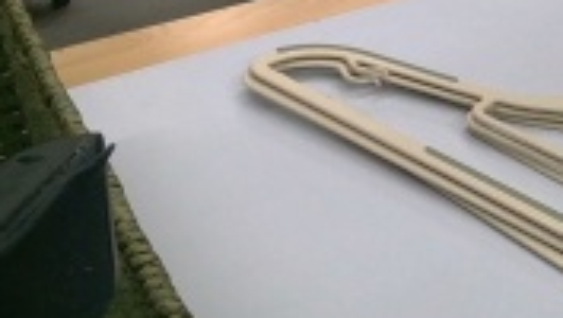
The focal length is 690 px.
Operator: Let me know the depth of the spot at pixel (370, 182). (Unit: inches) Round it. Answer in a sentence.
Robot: That's 15 in.
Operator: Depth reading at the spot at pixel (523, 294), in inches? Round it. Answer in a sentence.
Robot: I'd say 12 in.
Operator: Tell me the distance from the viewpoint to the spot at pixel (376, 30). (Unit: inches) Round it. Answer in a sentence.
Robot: It's about 20 in away.
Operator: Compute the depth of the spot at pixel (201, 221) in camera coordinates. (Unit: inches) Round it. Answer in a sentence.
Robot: It's about 14 in away.
